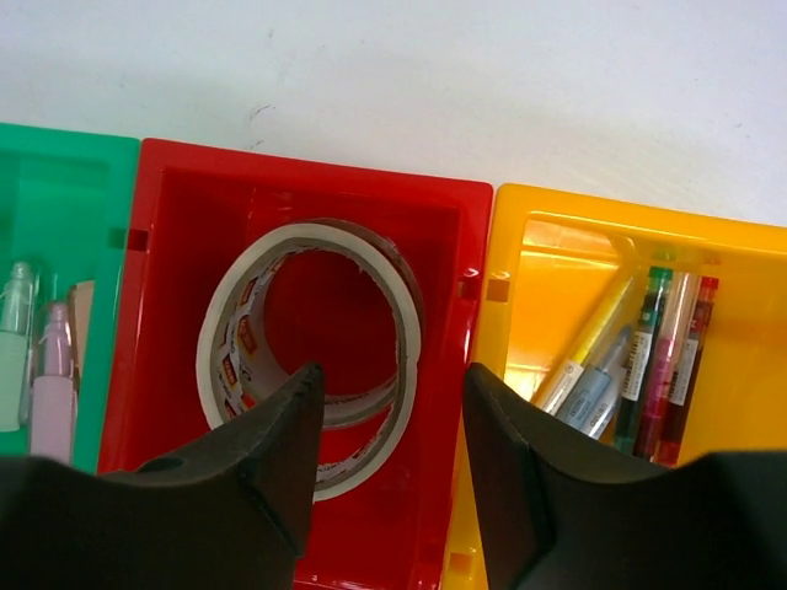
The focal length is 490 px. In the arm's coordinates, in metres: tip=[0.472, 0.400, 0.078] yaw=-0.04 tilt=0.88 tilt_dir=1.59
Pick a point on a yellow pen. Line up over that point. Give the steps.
Yellow pen: pixel (561, 381)
Where the gripper would land: (398, 366)
Gap right in the picture ≈ 0.071 m
Gap up in the picture ≈ -0.012 m
Picture right, in the arm's axes = (cos(yaw), sin(yaw)) = (cos(-0.04), sin(-0.04)) = (0.999, -0.040)
Picture up, in the arm's axes = (-sin(yaw), cos(yaw)) = (0.040, 0.999)
Move = gap right * picture right + gap up * picture up = 0.071 * (0.999, -0.040) + (-0.012) * (0.040, 0.999) = (0.070, -0.015) m
New position = tip + move = (0.472, 0.400) + (0.070, -0.015) = (0.542, 0.385) m
Distance to move = sqrt(0.070^2 + (-0.015)^2) = 0.072 m
Lined up to begin with (within 0.02 m)? 0.072 >= 0.02, so no
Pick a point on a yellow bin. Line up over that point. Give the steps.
Yellow bin: pixel (558, 245)
Where the gripper would land: (398, 366)
Gap right in the picture ≈ 0.070 m
Gap up in the picture ≈ 0.050 m
Picture right, in the arm's axes = (cos(yaw), sin(yaw)) = (cos(-0.04), sin(-0.04)) = (0.999, -0.040)
Picture up, in the arm's axes = (-sin(yaw), cos(yaw)) = (0.040, 0.999)
Move = gap right * picture right + gap up * picture up = 0.070 * (0.999, -0.040) + 0.050 * (0.040, 0.999) = (0.072, 0.047) m
New position = tip + move = (0.472, 0.400) + (0.072, 0.047) = (0.544, 0.447) m
Distance to move = sqrt(0.072^2 + 0.047^2) = 0.086 m
Lined up to begin with (within 0.02 m)? 0.086 >= 0.02, so no
